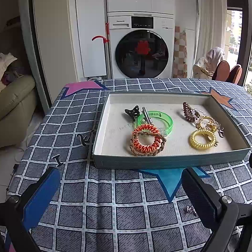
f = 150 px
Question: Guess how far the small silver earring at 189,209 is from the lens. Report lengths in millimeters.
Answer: It's about 166 millimeters away.

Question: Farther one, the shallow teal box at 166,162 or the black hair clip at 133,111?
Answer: the black hair clip

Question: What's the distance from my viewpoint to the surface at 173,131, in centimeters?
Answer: 29.1 centimeters or so.

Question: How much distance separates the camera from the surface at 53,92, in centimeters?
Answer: Its depth is about 104.6 centimeters.

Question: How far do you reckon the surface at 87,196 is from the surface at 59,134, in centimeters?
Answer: ~16.7 centimeters

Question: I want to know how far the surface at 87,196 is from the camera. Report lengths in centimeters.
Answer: Somewhere near 18.7 centimeters.

